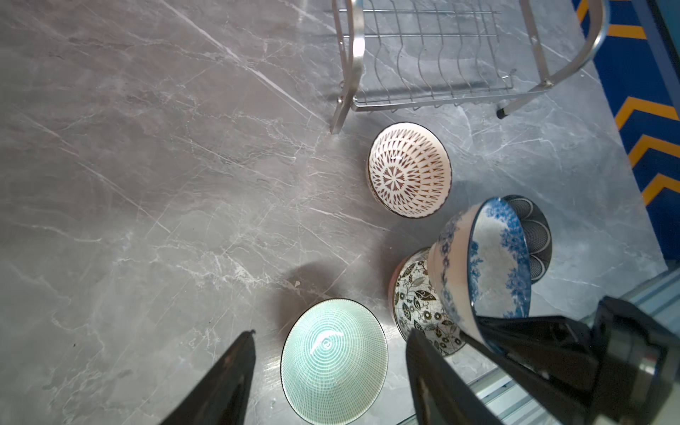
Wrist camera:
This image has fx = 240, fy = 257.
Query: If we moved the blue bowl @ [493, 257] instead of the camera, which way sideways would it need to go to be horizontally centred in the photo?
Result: Left
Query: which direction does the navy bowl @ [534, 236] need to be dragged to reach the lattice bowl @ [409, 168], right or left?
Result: Left
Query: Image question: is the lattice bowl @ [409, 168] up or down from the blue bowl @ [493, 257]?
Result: Up
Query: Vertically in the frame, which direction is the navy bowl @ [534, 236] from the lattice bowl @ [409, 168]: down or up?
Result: Down
